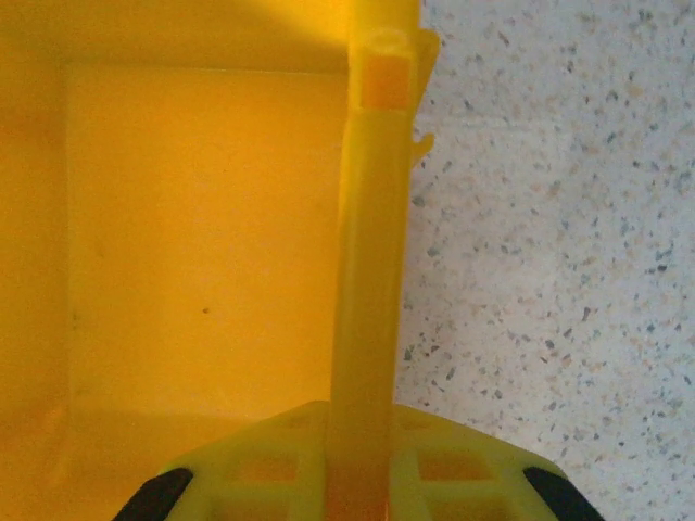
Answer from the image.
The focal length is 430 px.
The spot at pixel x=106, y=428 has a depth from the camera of 15.2 centimeters.
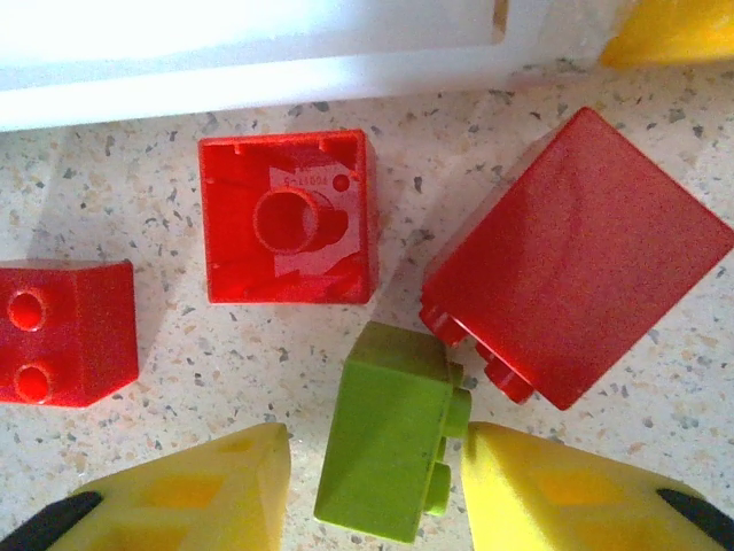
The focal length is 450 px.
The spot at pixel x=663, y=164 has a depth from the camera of 9.6 centimeters.
